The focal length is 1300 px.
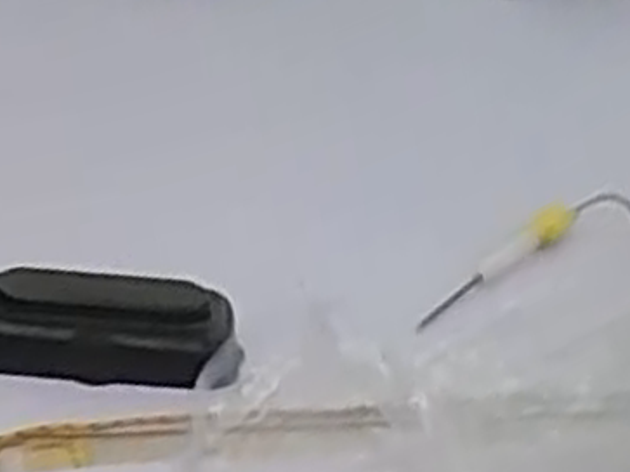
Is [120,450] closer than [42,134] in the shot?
Yes

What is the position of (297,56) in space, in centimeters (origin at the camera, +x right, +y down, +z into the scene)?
(-1.5, -14.7, 107.5)

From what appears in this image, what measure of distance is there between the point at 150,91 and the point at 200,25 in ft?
0.241

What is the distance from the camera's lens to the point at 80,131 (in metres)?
1.100

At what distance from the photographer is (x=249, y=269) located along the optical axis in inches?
45.27

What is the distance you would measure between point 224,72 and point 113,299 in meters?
0.618

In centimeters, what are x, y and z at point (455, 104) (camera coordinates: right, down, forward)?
(11.3, -10.6, 107.5)

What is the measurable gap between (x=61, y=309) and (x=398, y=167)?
0.644 m

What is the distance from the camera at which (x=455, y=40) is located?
104.4 cm

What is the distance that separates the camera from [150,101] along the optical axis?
1101 mm

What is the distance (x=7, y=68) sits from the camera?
105.9 cm

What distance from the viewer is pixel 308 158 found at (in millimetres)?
1121

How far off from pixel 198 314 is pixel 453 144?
2.062 feet

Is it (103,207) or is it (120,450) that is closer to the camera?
(120,450)

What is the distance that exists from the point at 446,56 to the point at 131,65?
25.7 cm

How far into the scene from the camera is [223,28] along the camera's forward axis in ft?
3.491

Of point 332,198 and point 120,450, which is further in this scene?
point 332,198

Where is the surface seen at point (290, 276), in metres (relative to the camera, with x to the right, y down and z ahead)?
(-0.022, 0.036, 1.146)

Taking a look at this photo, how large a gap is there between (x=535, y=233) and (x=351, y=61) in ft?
1.606

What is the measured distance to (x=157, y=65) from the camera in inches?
42.42

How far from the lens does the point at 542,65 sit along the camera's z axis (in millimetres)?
1035
